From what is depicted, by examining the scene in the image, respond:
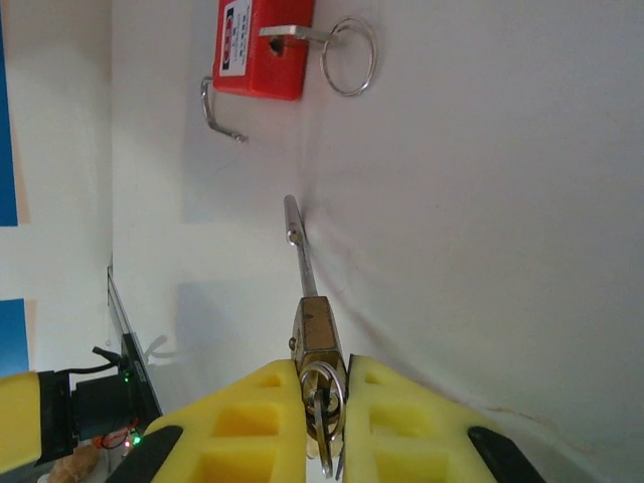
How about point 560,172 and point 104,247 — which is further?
point 104,247

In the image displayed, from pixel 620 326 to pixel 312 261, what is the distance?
9.9 cm

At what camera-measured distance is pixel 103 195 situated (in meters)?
0.65

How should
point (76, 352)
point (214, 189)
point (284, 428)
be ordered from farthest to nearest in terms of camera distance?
point (76, 352)
point (214, 189)
point (284, 428)

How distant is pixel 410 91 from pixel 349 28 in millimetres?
37

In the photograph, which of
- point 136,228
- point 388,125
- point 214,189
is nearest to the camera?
point 388,125

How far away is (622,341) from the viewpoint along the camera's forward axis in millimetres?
69

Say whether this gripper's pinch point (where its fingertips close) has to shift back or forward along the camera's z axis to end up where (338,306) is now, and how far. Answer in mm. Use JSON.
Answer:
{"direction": "forward", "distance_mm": 43}

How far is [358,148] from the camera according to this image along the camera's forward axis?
125 millimetres

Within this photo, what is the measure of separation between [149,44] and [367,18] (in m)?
0.32

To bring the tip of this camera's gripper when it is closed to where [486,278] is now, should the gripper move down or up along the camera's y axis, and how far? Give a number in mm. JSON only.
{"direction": "up", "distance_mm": 25}

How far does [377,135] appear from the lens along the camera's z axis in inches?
4.62

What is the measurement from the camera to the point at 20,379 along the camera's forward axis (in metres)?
0.40

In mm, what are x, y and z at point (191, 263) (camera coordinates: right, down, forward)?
(-91, 15, 280)

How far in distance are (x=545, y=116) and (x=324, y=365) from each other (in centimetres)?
6.6

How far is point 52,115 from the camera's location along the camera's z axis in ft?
1.91

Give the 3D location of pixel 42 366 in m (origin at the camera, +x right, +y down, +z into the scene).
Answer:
(-0.488, 0.220, 0.688)

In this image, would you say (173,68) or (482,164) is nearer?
(482,164)

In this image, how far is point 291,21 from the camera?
138 millimetres

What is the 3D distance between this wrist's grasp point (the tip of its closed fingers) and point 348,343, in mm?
40

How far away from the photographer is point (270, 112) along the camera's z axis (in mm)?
172

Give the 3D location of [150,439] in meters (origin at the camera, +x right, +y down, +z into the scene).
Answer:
(-0.026, 0.031, 0.061)

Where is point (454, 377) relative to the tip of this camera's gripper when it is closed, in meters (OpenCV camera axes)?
(0.032, 0.000, 0.004)

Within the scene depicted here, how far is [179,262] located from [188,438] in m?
0.26

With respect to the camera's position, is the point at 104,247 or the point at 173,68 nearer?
the point at 173,68

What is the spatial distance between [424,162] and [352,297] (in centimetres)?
5.0

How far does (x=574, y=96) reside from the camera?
0.240 feet
